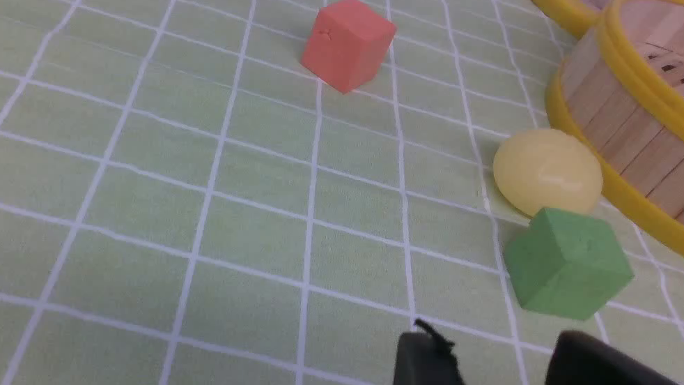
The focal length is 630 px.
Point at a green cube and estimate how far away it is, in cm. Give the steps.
Location: (569, 268)
Edges: (520, 306), (608, 224)
Apparent size = √((608 − 520)² + (306 − 224)²) = 120 px
Real size ≈ 5.5 cm
Distance = focal length × real size / apparent size = 630 × 5.5 / 120 = 28.9 cm
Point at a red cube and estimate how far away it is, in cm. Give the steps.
Location: (352, 34)
Edges: (327, 83), (366, 6)
Apparent size = √((366 − 327)² + (83 − 6)²) = 86 px
Real size ≈ 4.9 cm
Distance = focal length × real size / apparent size = 630 × 4.9 / 86 = 35.9 cm
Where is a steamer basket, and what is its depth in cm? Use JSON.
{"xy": [621, 88], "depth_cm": 35.6}
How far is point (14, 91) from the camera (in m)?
0.289
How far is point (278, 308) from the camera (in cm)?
24.9
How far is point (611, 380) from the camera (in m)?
0.098
